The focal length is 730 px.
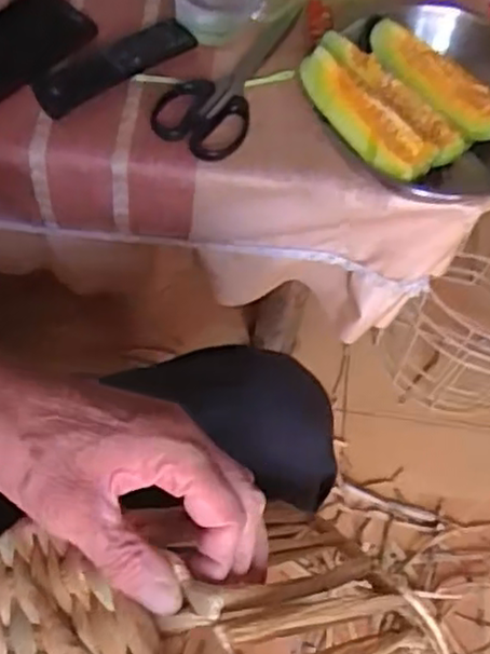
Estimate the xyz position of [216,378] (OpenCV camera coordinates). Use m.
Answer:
(-0.020, 0.036, 0.474)

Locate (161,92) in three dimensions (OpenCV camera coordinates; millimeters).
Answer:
(-72, -190, 640)

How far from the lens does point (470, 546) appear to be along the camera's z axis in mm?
912

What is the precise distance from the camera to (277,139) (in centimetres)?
62.7

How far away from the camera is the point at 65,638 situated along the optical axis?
1.052ft

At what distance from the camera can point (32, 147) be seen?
60.8cm

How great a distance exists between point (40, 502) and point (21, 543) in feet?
0.286

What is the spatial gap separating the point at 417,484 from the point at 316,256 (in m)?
0.405

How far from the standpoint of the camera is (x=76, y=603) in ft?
1.085

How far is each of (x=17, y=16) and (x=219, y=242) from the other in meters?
0.259

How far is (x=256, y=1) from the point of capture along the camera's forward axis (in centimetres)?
66.3

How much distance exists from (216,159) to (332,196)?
100 mm

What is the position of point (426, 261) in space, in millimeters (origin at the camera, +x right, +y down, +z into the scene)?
(161, -53, 686)

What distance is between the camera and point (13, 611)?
34.9cm

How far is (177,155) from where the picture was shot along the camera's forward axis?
62.3 cm

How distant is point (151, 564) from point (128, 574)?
10 millimetres

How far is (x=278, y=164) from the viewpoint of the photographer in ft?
2.036
